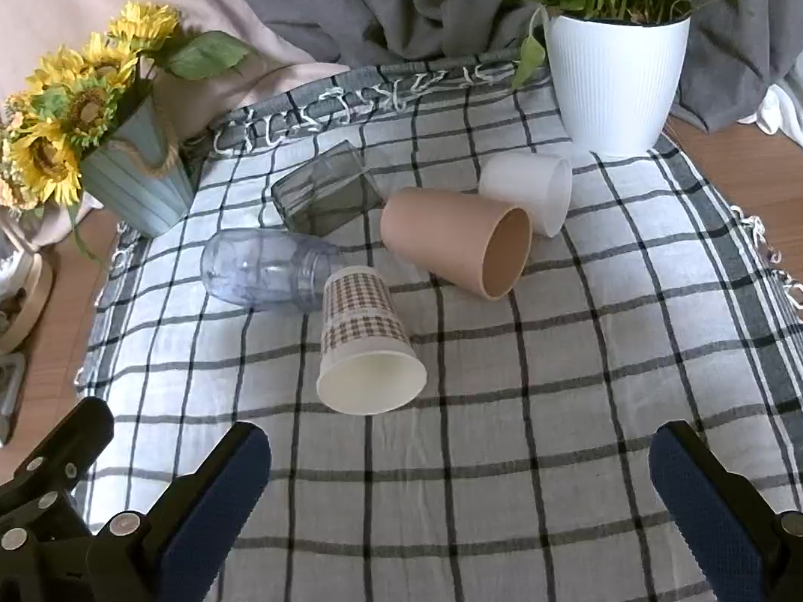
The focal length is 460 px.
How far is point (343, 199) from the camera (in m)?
0.425
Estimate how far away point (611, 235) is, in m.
0.386
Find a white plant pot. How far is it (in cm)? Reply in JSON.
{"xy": [616, 76], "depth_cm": 35.8}
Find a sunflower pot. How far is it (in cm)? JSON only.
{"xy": [133, 171], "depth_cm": 41.7}
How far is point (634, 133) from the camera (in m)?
0.418
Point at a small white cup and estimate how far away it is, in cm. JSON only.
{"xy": [537, 181], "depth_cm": 34.9}
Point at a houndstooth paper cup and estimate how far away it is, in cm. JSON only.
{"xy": [370, 371], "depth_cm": 29.1}
